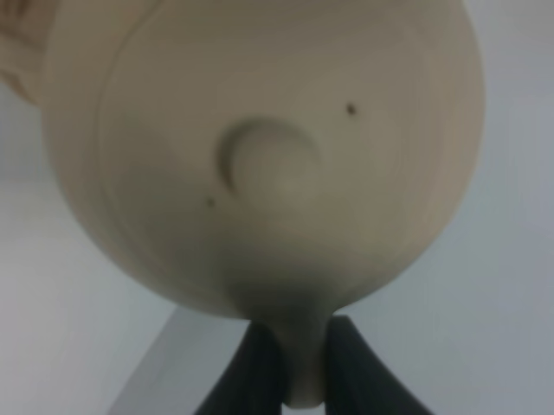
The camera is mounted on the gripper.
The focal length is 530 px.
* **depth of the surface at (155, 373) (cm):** 46.0
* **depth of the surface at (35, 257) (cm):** 25.5
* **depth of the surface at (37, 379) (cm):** 32.9
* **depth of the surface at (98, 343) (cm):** 36.1
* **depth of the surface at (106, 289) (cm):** 32.4
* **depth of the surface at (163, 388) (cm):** 46.6
